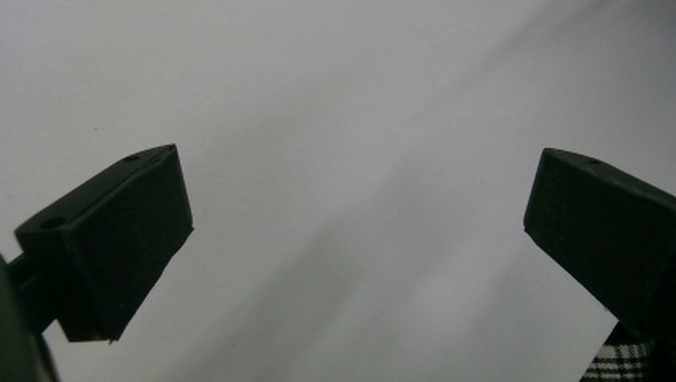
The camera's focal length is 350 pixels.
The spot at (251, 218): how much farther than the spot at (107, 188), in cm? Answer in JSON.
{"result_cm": 9.0}
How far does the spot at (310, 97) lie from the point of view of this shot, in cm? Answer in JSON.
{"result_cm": 18.6}
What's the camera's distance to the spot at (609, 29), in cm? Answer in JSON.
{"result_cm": 21.1}
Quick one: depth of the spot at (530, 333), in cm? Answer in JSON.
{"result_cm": 13.9}
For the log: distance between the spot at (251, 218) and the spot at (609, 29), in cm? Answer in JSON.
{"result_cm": 24.1}
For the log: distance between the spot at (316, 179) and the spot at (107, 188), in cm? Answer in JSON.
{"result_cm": 10.5}
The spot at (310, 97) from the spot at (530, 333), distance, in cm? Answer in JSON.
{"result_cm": 15.0}
